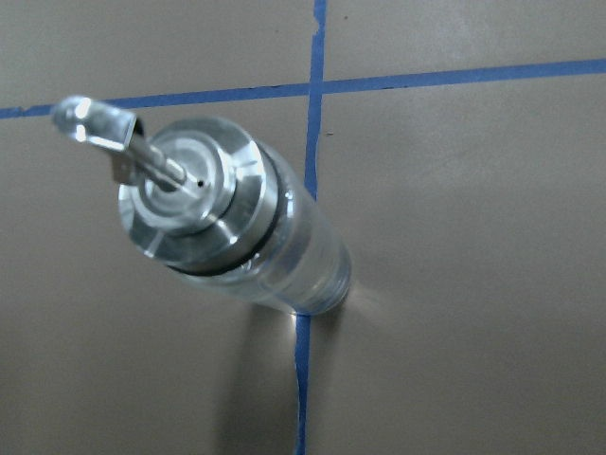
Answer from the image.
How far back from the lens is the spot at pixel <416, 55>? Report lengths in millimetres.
~313mm
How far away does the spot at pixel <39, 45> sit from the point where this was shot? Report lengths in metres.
~0.400m
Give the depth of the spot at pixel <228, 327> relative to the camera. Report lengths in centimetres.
~29.9cm
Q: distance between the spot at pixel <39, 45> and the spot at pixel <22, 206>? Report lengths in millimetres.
~154mm
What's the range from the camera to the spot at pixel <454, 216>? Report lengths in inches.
~11.1in
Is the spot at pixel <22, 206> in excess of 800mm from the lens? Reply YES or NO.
NO
